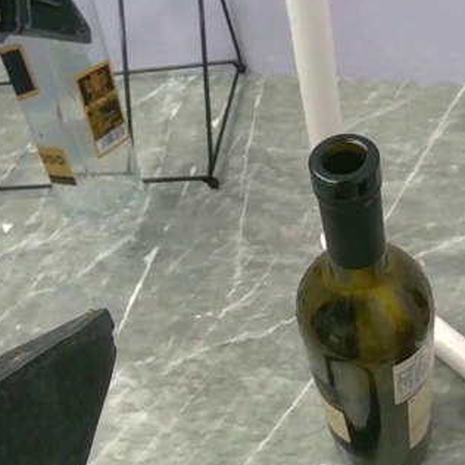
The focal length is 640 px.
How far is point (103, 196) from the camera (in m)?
0.572
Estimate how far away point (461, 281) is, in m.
0.561
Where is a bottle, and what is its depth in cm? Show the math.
Location: (362, 295)
Edge pixels: (296, 306), (433, 306)
Apparent size = 433 - 296 = 137 px
True size ~ 7.1 cm
Depth = focal length * true size / apparent size = 640 * 7.1 / 137 = 33.2 cm
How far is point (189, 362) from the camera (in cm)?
54.7
